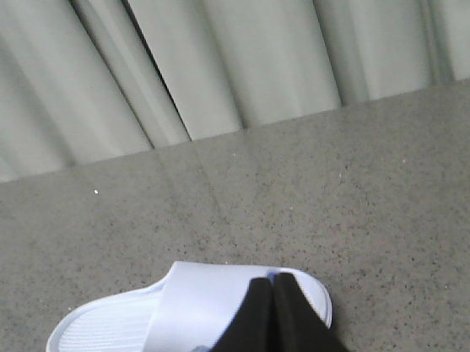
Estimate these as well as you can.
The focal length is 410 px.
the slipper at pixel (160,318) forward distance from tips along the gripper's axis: 0.14 m.
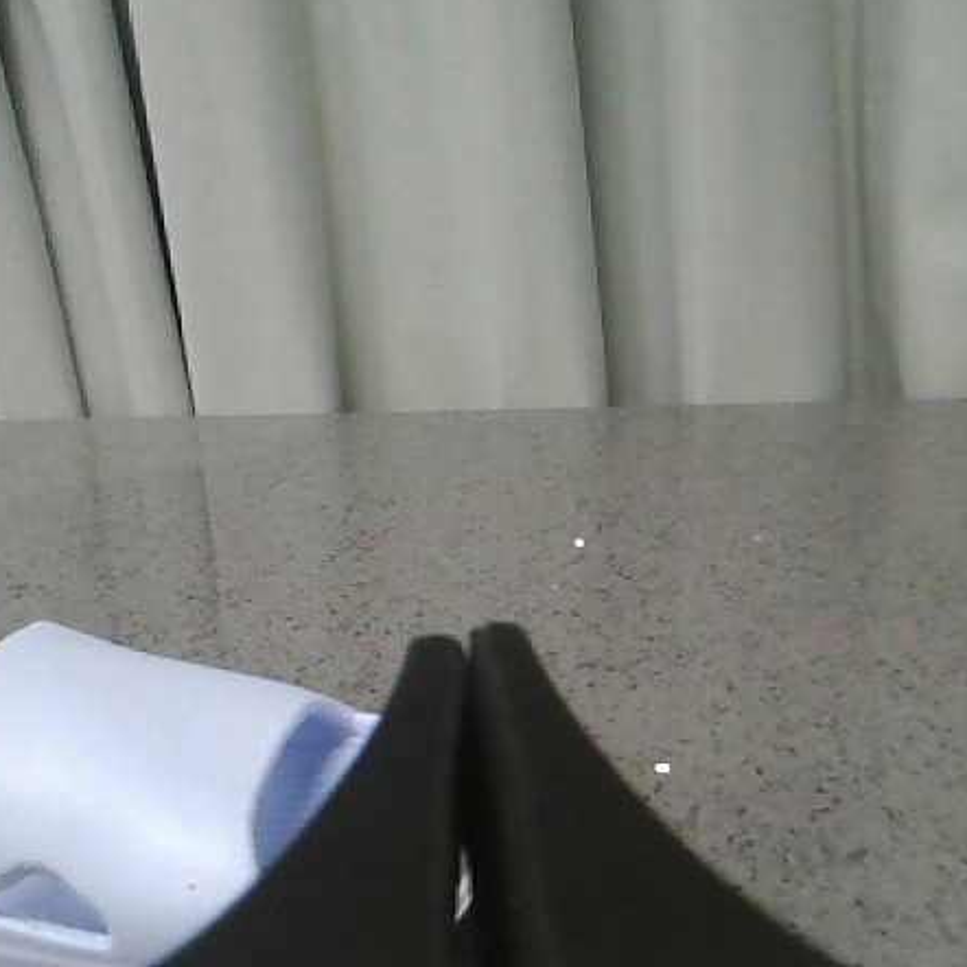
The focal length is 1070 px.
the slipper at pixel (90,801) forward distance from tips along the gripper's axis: 0.08 m.
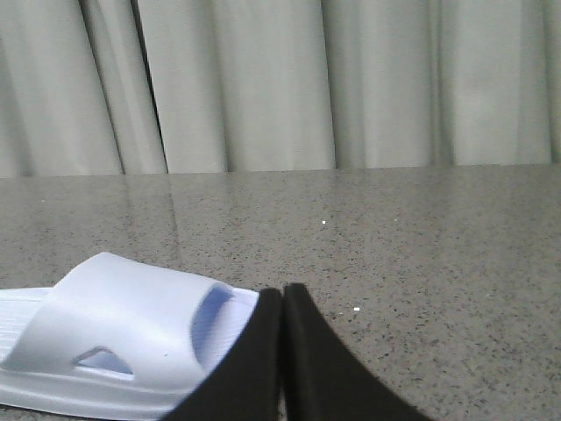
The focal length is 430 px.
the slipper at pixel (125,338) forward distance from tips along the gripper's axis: 0.08 m.
